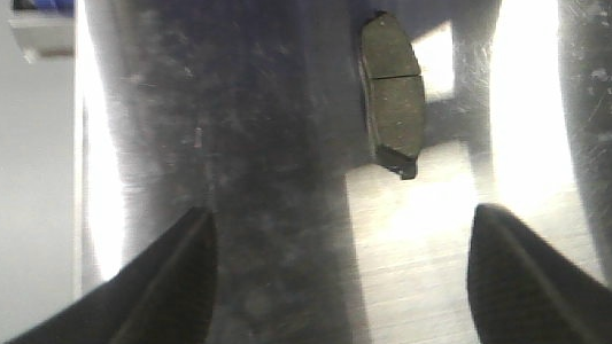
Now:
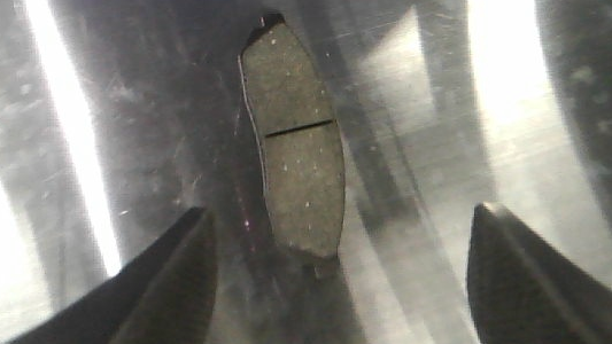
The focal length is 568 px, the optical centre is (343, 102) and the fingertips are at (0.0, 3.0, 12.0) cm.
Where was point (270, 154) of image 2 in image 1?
[376, 89]
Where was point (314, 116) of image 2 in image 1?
[406, 70]
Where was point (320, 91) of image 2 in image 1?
[411, 56]
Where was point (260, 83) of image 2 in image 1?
[372, 46]
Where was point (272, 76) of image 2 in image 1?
[380, 43]
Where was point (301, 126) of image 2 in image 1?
[398, 75]
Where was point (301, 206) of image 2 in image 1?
[395, 123]
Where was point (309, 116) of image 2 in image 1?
[403, 70]
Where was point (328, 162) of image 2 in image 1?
[415, 99]
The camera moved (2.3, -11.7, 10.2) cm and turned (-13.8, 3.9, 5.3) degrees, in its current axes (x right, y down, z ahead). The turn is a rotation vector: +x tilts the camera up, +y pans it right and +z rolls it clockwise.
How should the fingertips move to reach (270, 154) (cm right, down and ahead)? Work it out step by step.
In image 1: (376, 89)
Lens distortion: small
Corrected for the turn = (376, 89) rotated by (13.8, -3.9, -5.3) degrees = (330, -52)
Parallax in y = -52 − 154 = -206 px
Pixels from centre = -52 − 102 = -154 px
Depth = (focal length × move down − pixels from centre × move ahead) / parallax = (568 × (-11.7) − (-154) × 10.2) / (-206) = (-6645.6 − (-1570.8)) / (-206) = -5074.8 / (-206) = 24.6 cm
Right of the camera = (x − centre x) × depth / focal length = (270 − 343) × 24.6 / 568 = -3.2 cm
Down from the camera = (y − centre y) × depth / focal length = (154 − 102) × 24.6 / 568 = 2.3 cm
Offset = (right, down, depth) − fingertips = (-3.2, 2.3, 24.6) − (0.0, 3.0, 12.0) = (-3.2, -0.7, 12.6) cm
Is that point where the fingertips would close? no
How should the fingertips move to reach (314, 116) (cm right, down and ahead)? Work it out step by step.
In image 1: (406, 70)
Lens distortion: small
Corrected for the turn = (406, 70) rotated by (13.8, -3.9, -5.3) degrees = (359, -75)
Parallax in y = -75 − 116 = -191 px
Pixels from centre = -75 − 102 = -177 px
Depth = (focal length × move down − pixels from centre × move ahead) / parallax = (568 × (-11.7) − (-177) × 10.2) / (-191) = (-6645.6 − (-1805.4)) / (-191) = -4840.2 / (-191) = 25.3 cm
Right of the camera = (x − centre x) × depth / focal length = (314 − 343) × 25.3 / 568 = -1.3 cm
Down from the camera = (y − centre y) × depth / focal length = (116 − 102) × 25.3 / 568 = 0.6 cm
Offset = (right, down, depth) − fingertips = (-1.3, 0.6, 25.3) − (0.0, 3.0, 12.0) = (-1.3, -2.4, 13.3) cm
Is that point where the fingertips would close? no
